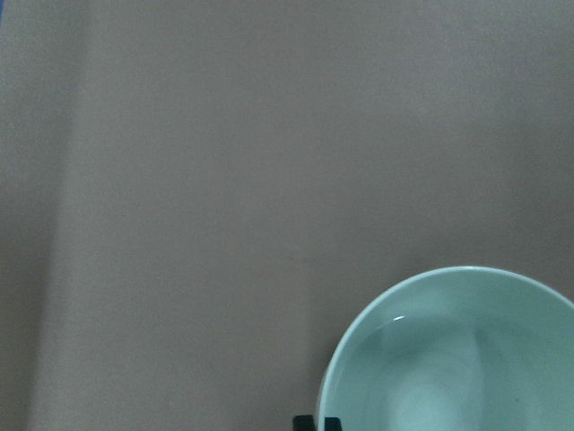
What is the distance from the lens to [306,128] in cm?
19.4

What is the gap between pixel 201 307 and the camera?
175mm

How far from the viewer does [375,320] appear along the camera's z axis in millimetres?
170

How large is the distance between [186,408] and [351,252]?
9.3 cm

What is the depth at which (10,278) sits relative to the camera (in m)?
0.170

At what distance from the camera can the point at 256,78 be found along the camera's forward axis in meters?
0.197

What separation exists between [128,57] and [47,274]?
0.338 ft

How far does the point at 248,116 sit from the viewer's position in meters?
0.193

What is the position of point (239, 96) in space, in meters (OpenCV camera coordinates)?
(-0.022, -0.056, 0.194)

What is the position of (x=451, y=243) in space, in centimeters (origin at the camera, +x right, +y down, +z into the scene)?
(7.5, 1.2, 19.1)

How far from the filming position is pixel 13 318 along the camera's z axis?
0.167 meters

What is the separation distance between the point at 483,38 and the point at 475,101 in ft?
0.119

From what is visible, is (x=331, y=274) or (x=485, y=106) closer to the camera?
(x=331, y=274)

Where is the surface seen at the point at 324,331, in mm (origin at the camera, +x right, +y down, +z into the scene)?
(16, 49, 178)

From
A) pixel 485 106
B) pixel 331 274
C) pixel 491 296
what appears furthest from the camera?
pixel 485 106

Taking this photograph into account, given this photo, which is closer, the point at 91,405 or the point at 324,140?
the point at 91,405

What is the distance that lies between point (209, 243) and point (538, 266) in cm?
15.1

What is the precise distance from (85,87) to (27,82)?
2.6 cm

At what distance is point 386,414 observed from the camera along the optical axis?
17.3cm

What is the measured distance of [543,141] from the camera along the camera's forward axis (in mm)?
206

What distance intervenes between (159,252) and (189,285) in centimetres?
1.9

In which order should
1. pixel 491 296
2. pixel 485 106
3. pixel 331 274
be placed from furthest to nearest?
pixel 485 106
pixel 331 274
pixel 491 296
